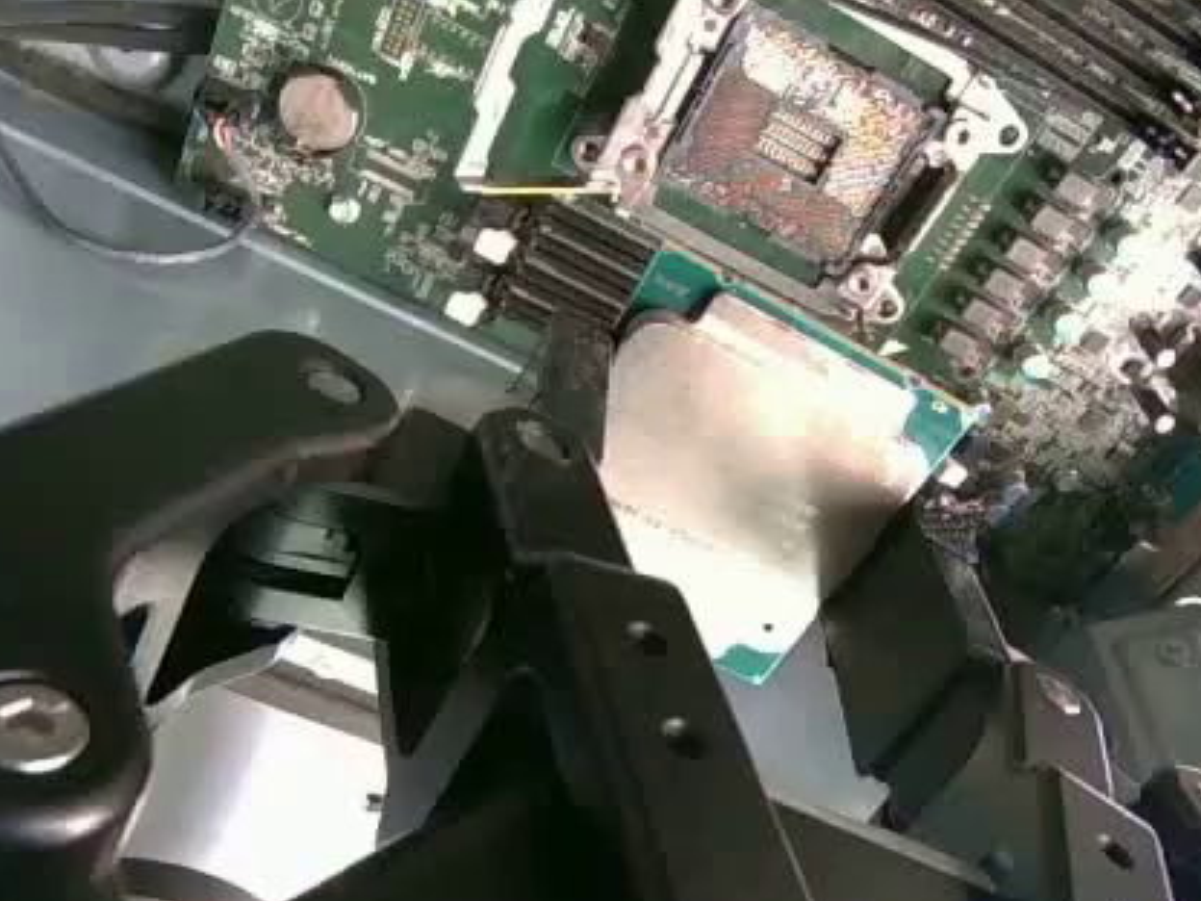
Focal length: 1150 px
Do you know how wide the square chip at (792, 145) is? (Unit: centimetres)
5.6 cm
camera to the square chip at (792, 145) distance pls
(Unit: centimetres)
About 29.8 cm.
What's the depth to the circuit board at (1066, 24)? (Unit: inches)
I'd say 10.9 in.
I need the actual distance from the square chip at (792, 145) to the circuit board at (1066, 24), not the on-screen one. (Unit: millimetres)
~72 mm
